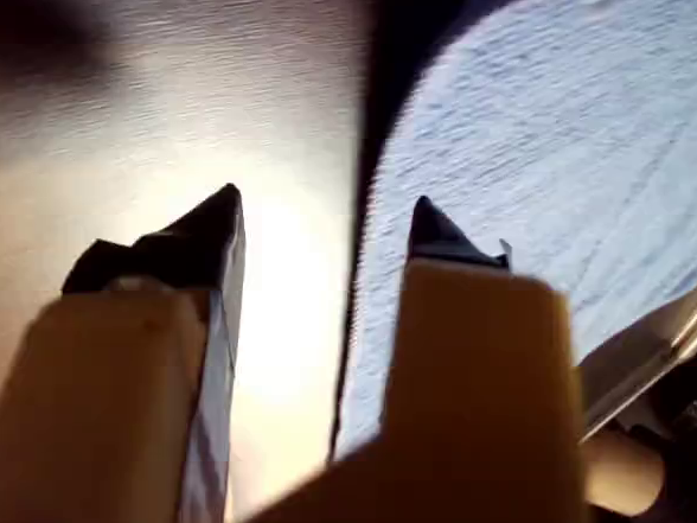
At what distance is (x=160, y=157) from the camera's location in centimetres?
15.9

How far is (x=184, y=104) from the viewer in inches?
5.96

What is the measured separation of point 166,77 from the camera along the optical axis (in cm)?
14.4

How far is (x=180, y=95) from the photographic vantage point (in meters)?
0.149

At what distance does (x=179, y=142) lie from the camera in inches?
6.24
